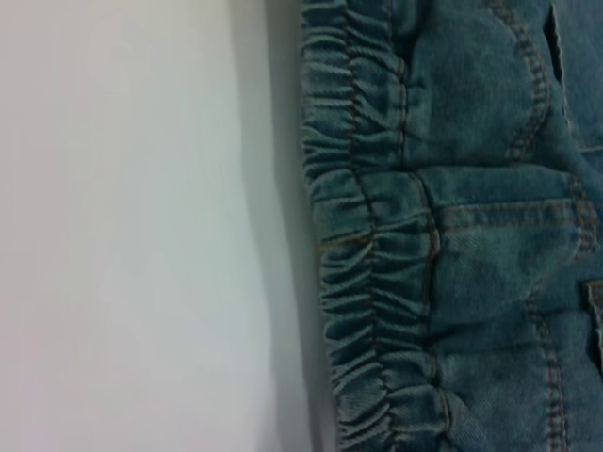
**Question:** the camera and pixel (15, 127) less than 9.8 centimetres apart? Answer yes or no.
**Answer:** no

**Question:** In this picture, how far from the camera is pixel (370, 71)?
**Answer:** Depth: 20.2 centimetres.

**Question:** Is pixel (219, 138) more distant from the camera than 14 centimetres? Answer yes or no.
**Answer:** yes

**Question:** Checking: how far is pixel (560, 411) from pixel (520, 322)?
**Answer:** Straight line: 3.8 centimetres.

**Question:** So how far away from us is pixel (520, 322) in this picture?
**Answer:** Somewhere near 22.7 centimetres.

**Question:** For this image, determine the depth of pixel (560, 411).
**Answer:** About 22.7 centimetres.

